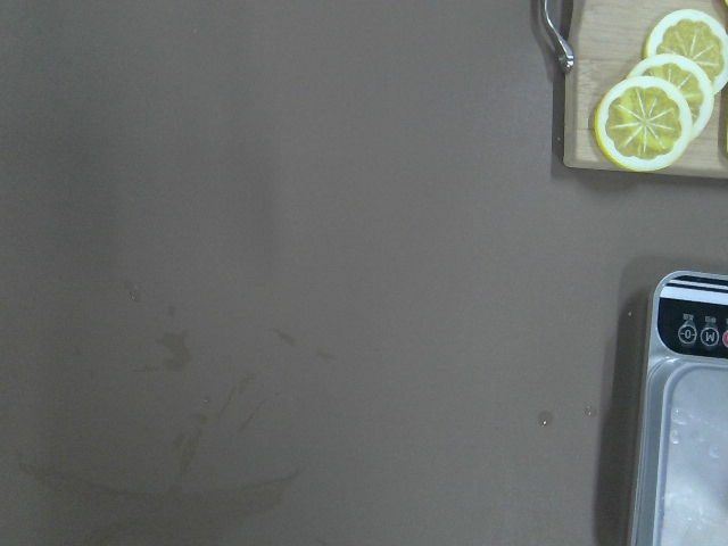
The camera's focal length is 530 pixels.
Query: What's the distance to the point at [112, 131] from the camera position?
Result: approximately 31.9 cm
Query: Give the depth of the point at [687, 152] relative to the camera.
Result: approximately 32.8 cm
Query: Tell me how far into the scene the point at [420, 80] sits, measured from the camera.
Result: approximately 33.5 cm
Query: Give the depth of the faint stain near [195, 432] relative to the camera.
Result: approximately 31.7 cm
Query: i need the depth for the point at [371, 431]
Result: approximately 32.5 cm
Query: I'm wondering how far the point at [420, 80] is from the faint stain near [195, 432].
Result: approximately 25.8 cm
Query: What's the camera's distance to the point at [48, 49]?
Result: approximately 31.8 cm
